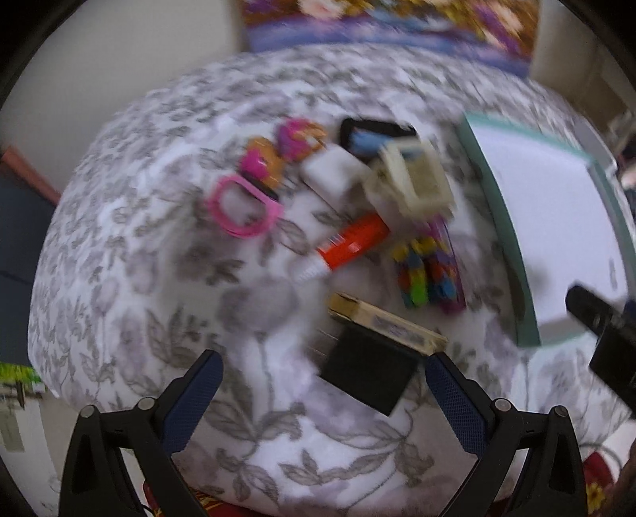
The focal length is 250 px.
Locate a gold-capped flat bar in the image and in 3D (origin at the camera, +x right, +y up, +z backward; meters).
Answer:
(388, 322), at (0.041, -0.027, -0.147)

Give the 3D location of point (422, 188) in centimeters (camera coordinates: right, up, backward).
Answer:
(6.3, 5.7, -13.6)

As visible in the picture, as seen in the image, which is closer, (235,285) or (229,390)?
(229,390)

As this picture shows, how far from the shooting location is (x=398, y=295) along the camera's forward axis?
0.559 ft

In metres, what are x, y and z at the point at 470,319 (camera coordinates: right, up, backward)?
(0.111, -0.030, -0.159)

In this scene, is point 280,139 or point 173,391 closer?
point 173,391

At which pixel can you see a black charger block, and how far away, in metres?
(368, 374), 0.133 metres

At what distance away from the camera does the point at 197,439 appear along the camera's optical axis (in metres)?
0.153

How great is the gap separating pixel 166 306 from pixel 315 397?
15.2 cm

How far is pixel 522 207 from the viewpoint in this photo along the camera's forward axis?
17.4 cm

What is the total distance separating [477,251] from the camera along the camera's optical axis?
0.171 m

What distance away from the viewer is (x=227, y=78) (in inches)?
11.76

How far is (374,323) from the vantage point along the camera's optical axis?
14.7 centimetres

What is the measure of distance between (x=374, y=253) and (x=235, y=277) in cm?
11.1

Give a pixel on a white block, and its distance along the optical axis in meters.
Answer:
[328, 175], 0.175 meters

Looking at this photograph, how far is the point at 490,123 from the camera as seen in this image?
18.0cm

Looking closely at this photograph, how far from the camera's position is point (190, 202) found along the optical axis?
0.713 feet

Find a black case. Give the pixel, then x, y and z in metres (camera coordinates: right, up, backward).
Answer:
(374, 133), at (0.043, 0.120, -0.172)

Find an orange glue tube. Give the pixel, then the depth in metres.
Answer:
(350, 245), 0.163 metres

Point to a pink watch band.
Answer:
(242, 213)

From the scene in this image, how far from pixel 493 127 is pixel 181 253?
35.7 cm
